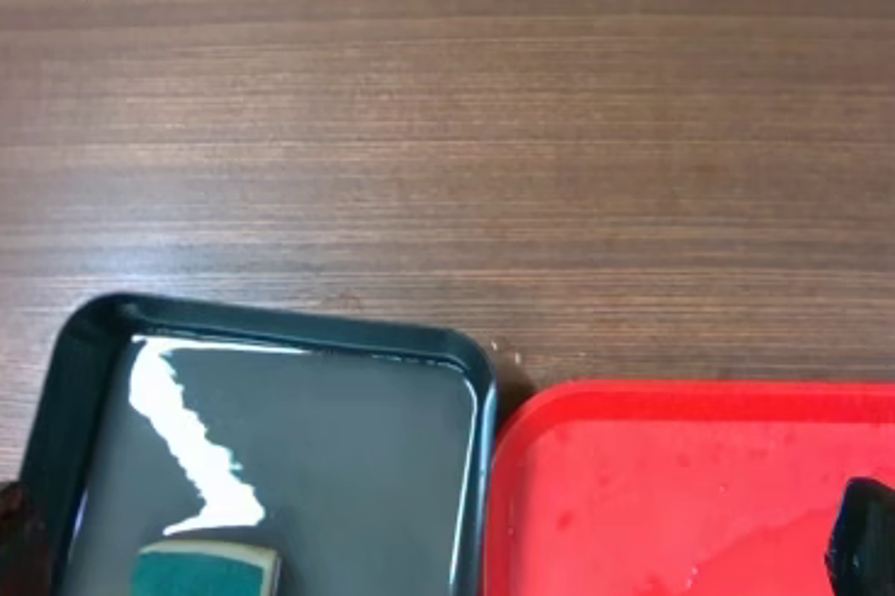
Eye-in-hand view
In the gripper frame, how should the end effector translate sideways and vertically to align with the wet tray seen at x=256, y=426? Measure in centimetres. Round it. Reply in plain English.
The sideways and vertical offset from the gripper's axis to the wet tray seen at x=256, y=426 is 8cm to the left and 15cm down.
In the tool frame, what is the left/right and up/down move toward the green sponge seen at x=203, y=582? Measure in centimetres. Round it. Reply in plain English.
To center the green sponge seen at x=203, y=582 on the tool axis, the gripper moves 9cm to the left and 18cm down.
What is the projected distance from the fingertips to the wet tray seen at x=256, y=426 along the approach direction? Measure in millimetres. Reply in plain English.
Along the gripper's pointing direction, the wet tray seen at x=256, y=426 lies ahead of the fingertips by 207mm.
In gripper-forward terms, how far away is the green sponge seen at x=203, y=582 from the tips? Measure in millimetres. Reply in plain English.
To be level with the green sponge seen at x=203, y=582, the gripper must still advance 143mm.
